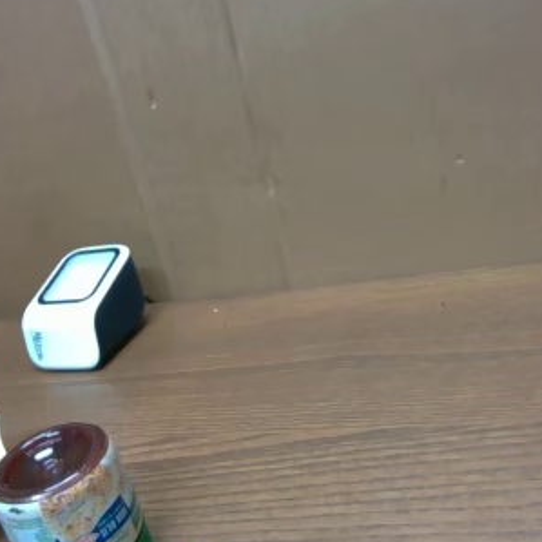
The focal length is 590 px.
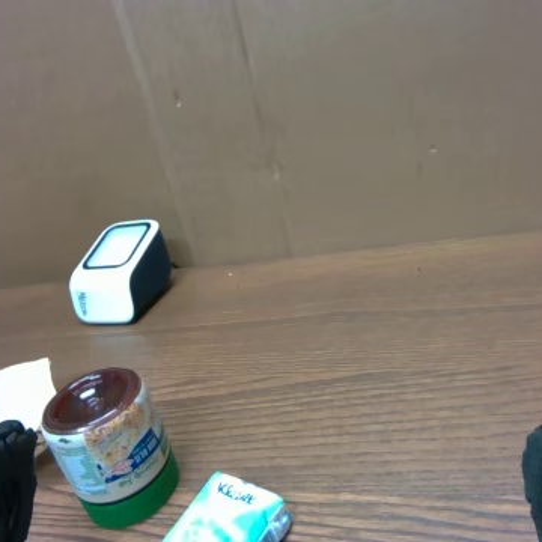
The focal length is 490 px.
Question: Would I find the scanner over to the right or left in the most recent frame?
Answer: Left

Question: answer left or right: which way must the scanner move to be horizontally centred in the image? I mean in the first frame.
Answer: Right

